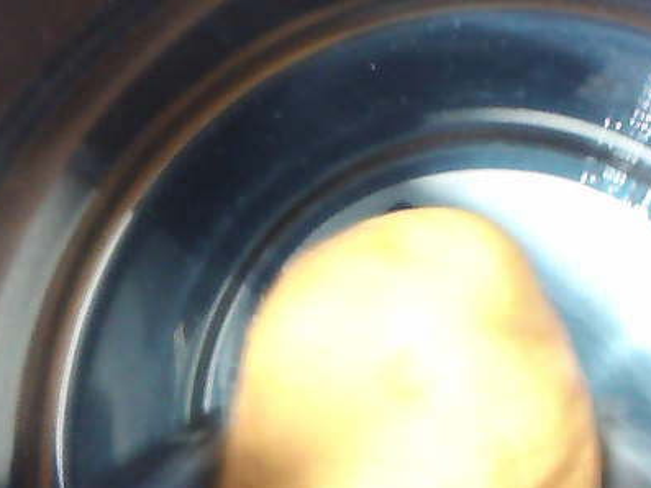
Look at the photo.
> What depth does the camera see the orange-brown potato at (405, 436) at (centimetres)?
9.3 centimetres
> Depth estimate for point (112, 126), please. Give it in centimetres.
14.0 centimetres
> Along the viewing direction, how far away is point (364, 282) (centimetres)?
10.3 centimetres
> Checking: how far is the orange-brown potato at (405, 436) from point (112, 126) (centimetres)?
8.1 centimetres
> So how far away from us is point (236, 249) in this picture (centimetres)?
17.2 centimetres
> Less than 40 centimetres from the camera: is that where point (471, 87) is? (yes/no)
Yes
